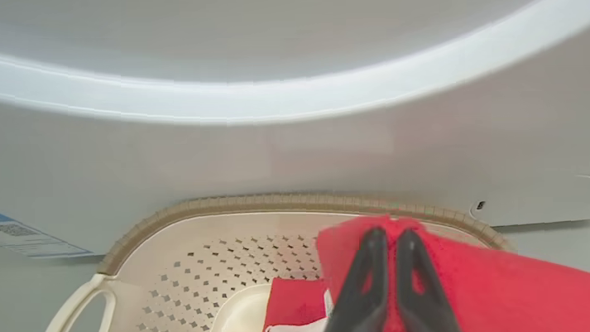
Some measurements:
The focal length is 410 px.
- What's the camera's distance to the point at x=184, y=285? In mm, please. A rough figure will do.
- 330mm
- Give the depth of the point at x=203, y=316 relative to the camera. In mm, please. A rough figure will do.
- 343mm
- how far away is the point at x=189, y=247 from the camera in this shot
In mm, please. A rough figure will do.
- 317mm
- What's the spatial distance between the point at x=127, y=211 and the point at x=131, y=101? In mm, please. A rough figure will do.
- 134mm
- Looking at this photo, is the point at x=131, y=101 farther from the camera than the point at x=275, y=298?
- No
